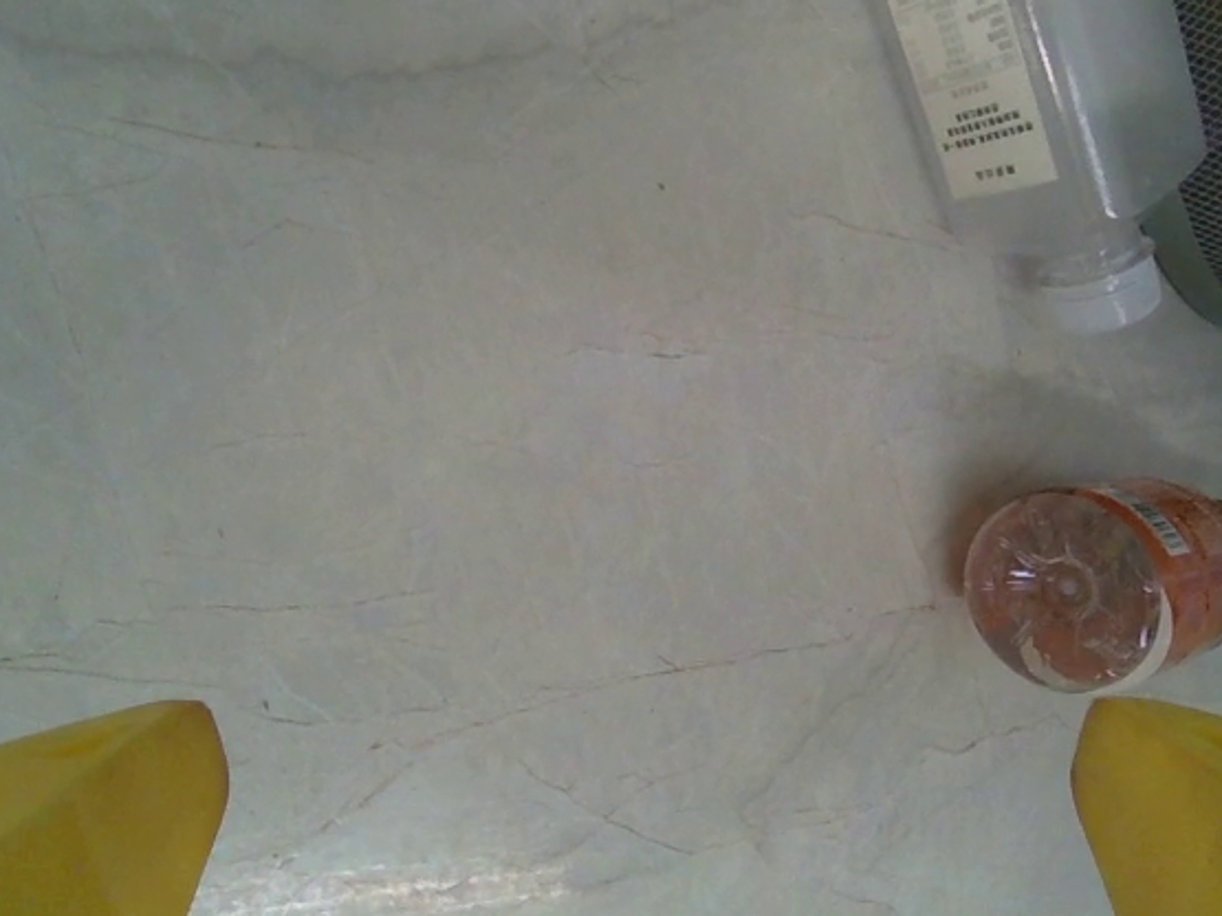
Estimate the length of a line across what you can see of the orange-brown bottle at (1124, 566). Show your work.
Physical size ≈ 5.3 cm
Opposite edges: (1114, 484), (1138, 681)
Size in pixels = √((1138 − 1114)² + (681 − 484)²) = 198 px
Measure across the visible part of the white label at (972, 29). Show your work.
Physical size ≈ 2.9 cm
Opposite edges: (905, 50), (1010, 18)
Size in pixels = √((1010 − 905)² + (50 − 18)²) = 110 px
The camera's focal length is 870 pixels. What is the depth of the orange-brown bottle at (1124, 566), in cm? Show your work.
Distance = focal length × physical size ÷ size in pixels = 870 × 5.3 ÷ 198 = 23.3 cm
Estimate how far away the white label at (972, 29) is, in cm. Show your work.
Distance = focal length × physical size ÷ size in pixels = 870 × 2.9 ÷ 110 = 22.9 cm
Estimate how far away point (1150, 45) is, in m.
0.217
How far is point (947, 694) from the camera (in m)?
0.276
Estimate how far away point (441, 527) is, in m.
0.187
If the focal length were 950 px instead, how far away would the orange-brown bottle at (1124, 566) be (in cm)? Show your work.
Distance = focal length × physical size ÷ size in pixels = 950 × 5.3 ÷ 198 = 25.4 cm
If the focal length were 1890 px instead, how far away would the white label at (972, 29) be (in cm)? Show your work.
Distance = focal length × physical size ÷ size in pixels = 1890 × 2.9 ÷ 110 = 49.8 cm
